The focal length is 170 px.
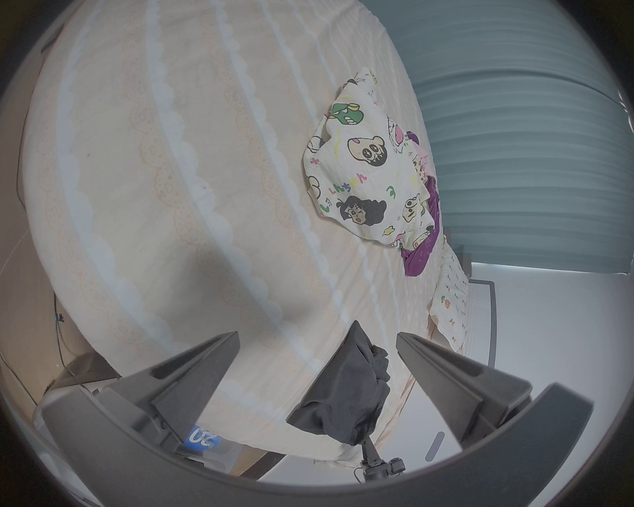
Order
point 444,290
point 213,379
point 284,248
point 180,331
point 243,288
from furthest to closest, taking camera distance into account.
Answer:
point 444,290 → point 284,248 → point 243,288 → point 180,331 → point 213,379

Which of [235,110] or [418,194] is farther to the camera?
[418,194]

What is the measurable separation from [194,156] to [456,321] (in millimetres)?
1180

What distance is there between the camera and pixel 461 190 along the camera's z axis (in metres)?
1.113

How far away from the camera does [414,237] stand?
32.5 cm

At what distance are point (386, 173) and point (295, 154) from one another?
102 mm

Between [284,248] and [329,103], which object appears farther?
[329,103]

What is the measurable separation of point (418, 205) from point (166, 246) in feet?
1.026

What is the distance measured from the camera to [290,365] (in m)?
0.168

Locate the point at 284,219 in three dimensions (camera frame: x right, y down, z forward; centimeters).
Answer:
(-3.0, -3.2, 15.6)

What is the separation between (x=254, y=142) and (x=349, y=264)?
182mm

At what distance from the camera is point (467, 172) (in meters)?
1.005

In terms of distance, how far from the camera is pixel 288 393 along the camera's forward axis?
16.5 centimetres

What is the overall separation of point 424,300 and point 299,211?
28.94 inches

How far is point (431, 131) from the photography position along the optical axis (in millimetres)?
1008

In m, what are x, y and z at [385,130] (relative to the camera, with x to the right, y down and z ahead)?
(0.083, -0.149, 0.171)

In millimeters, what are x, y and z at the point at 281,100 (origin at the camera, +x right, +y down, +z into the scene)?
(-36, -160, 140)

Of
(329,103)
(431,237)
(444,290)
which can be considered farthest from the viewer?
(444,290)

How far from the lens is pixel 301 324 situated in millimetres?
177

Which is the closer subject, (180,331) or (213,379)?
(213,379)

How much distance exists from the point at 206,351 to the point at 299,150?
7.27 inches

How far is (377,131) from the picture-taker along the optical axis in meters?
0.167

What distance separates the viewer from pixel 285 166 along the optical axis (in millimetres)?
152
